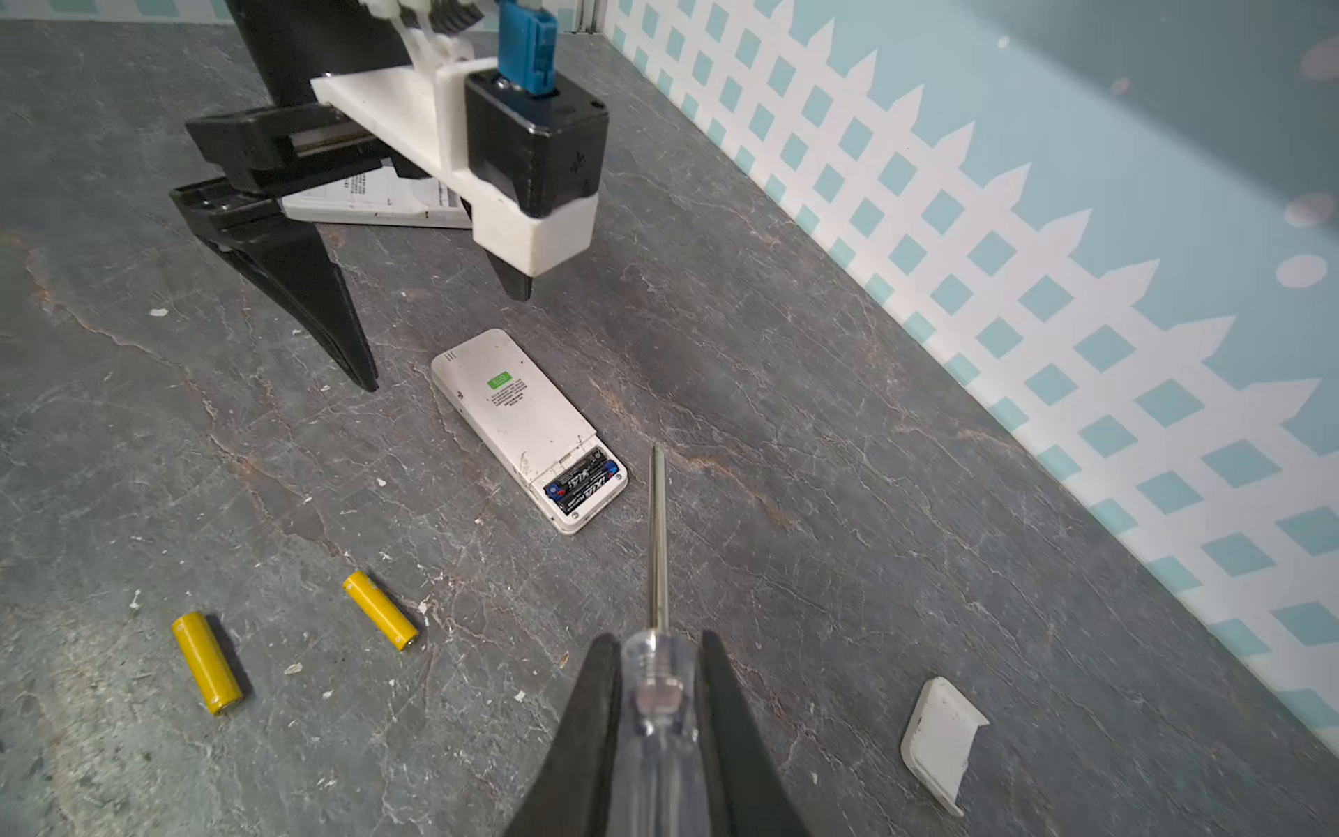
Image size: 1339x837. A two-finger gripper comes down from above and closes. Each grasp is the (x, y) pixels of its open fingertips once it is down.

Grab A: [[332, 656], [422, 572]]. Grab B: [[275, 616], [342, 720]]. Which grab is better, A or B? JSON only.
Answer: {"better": "A", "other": "misses"}

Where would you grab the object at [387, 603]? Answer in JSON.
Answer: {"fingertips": [[348, 642], [413, 585]]}

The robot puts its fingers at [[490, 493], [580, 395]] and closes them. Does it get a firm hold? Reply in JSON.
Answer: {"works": true}

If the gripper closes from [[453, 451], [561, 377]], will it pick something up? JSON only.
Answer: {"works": true}

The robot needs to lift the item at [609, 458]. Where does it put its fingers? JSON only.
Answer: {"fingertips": [[477, 465], [573, 399]]}

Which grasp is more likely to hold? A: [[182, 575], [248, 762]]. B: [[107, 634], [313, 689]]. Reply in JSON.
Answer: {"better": "A", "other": "slips"}

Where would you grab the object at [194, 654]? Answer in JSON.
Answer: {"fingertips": [[177, 591], [247, 742]]}

